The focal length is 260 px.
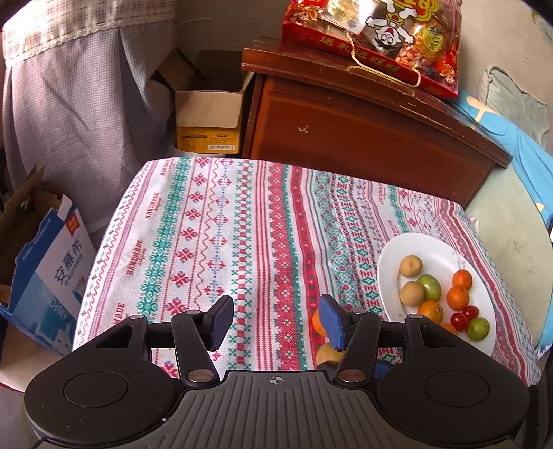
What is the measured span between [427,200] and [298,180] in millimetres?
241

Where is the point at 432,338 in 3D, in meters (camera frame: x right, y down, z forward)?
(0.056, 0.036, 0.077)

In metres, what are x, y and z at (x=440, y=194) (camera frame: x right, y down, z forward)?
(0.306, -0.083, 0.409)

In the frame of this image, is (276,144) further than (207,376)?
Yes

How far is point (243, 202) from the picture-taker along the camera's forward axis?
0.307 metres

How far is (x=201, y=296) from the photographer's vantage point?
21.6 cm

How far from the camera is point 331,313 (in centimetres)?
11.8

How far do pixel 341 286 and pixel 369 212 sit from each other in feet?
0.461

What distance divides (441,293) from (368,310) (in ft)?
0.316

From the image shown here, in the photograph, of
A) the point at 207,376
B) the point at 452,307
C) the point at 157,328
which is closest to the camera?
the point at 207,376

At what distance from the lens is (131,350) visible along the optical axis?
6.5 centimetres

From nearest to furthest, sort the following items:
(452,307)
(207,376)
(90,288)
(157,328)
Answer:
(207,376) → (157,328) → (90,288) → (452,307)

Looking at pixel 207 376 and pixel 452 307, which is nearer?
pixel 207 376

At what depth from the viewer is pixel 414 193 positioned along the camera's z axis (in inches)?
15.37

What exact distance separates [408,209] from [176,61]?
0.599 m

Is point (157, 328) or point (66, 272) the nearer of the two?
point (157, 328)

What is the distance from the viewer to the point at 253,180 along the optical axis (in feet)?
1.072

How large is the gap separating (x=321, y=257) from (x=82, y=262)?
45.1cm

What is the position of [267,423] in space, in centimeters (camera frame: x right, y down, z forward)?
(-0.2, 3.9, 4.4)

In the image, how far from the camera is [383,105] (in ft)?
0.926

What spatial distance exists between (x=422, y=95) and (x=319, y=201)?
10.92 inches

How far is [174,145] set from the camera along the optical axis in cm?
48.2

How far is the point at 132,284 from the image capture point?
0.204 meters
